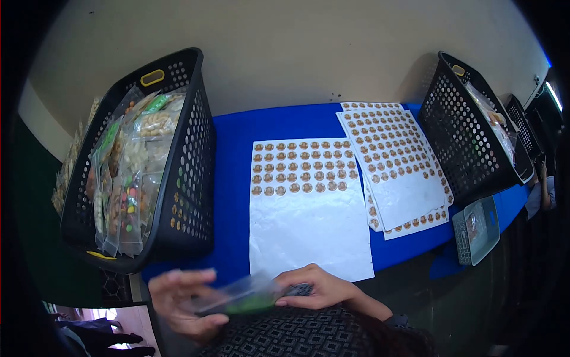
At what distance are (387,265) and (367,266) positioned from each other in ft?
0.231

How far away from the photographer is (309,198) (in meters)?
0.539

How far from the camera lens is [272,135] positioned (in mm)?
645

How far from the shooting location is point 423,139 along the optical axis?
62.1cm

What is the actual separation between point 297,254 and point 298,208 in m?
0.134

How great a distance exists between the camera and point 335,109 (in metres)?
0.694

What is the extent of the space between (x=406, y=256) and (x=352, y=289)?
1.171 ft

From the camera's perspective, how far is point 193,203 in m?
0.325

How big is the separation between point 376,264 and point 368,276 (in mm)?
42

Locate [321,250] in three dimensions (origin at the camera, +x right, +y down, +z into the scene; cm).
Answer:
(8.9, 21.5, 47.2)

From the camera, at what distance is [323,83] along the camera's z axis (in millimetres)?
663

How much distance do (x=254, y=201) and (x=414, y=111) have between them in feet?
2.687

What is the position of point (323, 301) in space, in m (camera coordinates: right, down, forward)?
(0.045, 0.171, 0.195)

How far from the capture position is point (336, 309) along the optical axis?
0.734 ft

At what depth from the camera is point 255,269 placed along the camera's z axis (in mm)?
438

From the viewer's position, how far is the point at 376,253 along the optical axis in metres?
0.452

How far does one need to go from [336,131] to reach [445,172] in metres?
0.466

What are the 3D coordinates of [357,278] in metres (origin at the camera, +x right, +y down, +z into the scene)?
(0.190, 0.293, 0.423)
